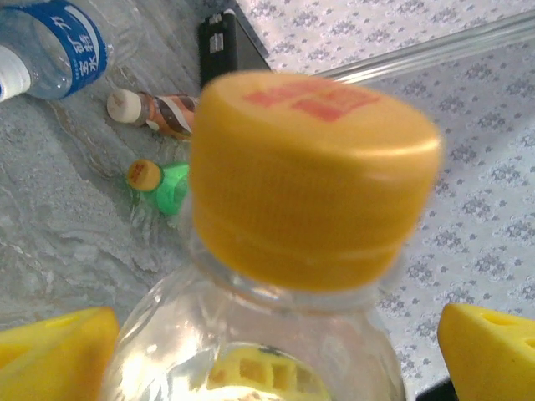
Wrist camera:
- Using the usual image convention with the origin at the top-left corner, which has a greater row index: the green bottle at x=162, y=185 or the brownish-orange bottle at x=168, y=113?
- The green bottle.
- In OpenGL-style texture coordinates with v = 0 at the bottom of the image, which has the smaller v, the brownish-orange bottle at x=168, y=113 or the green bottle at x=162, y=185?
- The green bottle.
- If this photo were mirrored horizontally, on which side of the gripper would the yellow cap at x=144, y=175 appear, left or right?
- Right.
